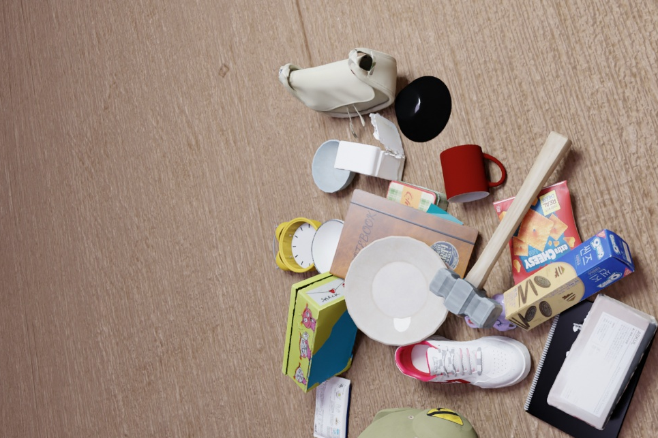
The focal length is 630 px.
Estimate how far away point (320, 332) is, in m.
1.137
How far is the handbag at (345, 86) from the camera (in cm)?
115.8
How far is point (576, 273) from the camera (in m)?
0.916
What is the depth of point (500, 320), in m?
1.035
